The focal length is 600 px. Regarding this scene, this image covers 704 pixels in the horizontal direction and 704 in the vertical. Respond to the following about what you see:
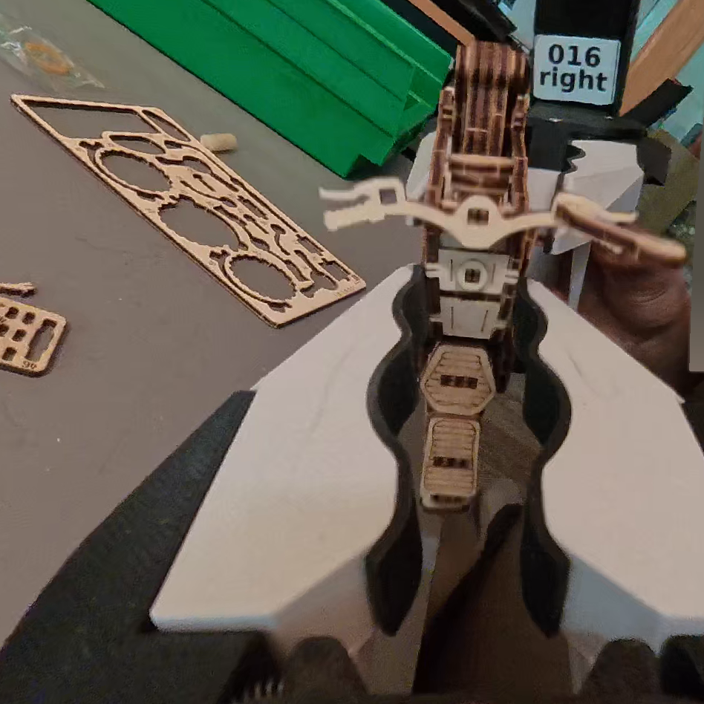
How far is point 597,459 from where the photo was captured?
0.255ft

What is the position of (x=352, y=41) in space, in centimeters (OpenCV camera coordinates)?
(0.7, -21.4, 41.4)

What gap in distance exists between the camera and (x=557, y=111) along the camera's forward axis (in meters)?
0.260

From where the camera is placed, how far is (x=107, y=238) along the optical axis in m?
0.279

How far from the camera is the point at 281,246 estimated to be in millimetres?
342

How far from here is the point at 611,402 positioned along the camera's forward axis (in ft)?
0.285

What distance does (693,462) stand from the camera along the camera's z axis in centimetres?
7.4

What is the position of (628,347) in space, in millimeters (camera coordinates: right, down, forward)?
(139, -2, 271)

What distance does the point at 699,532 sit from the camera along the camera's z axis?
0.214ft

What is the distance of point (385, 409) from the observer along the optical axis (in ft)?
0.305

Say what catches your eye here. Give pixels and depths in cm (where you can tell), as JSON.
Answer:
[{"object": "white printed sticker", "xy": [574, 71], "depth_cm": 25.8}, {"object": "half-built wooden model", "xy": [474, 264], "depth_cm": 12.9}, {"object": "clear plastic bag", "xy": [24, 44]}]
